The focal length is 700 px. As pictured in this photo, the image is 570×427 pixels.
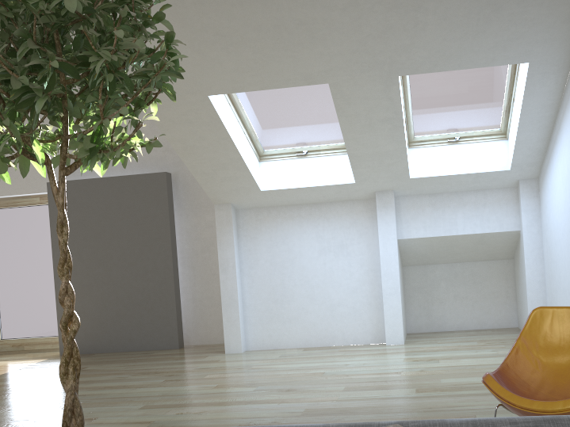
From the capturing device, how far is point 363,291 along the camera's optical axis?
313 inches

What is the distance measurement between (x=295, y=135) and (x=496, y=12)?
2841 millimetres

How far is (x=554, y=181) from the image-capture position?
21.7ft

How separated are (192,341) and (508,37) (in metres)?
5.68

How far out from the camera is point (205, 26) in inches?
212

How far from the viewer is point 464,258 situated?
8424mm

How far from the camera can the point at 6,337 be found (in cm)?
996

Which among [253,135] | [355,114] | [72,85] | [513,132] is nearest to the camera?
[72,85]

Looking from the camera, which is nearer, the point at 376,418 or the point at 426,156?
the point at 376,418

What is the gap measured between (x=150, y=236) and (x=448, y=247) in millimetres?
3727

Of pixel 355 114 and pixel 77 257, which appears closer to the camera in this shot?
pixel 355 114

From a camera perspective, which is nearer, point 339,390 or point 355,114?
point 339,390

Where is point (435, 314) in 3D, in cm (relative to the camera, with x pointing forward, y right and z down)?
(858, 187, 125)

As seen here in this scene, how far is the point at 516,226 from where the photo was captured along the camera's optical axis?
25.1 ft

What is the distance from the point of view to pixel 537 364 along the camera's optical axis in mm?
3221

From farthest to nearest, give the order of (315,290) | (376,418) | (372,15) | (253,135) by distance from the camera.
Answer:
(315,290) > (253,135) > (372,15) > (376,418)

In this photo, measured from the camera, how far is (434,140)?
24.5ft

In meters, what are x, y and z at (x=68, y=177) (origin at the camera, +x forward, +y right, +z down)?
(9.65, -2.86, -0.47)

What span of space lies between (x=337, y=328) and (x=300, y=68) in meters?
3.33

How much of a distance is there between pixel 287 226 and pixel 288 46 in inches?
117

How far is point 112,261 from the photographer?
9.13 meters

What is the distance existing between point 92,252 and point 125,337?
3.86ft

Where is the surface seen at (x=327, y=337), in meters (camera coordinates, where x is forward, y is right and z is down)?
(8.00, 0.49, 1.43)
